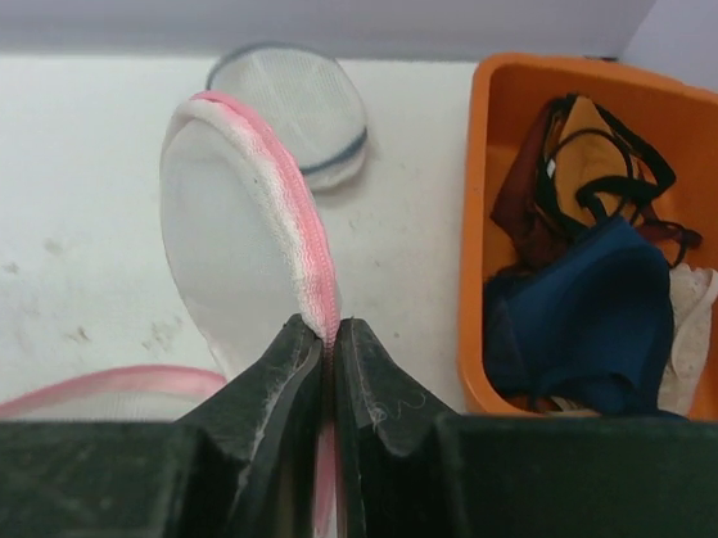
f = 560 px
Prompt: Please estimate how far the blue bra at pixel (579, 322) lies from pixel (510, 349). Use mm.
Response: 58 mm

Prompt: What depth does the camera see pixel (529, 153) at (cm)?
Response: 54.2 cm

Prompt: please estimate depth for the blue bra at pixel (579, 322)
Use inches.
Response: 16.7 in

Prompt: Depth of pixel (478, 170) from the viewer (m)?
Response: 0.469 m

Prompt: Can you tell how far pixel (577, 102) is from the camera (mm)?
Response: 490 mm

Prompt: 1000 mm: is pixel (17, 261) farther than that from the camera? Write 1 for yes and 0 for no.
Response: 0

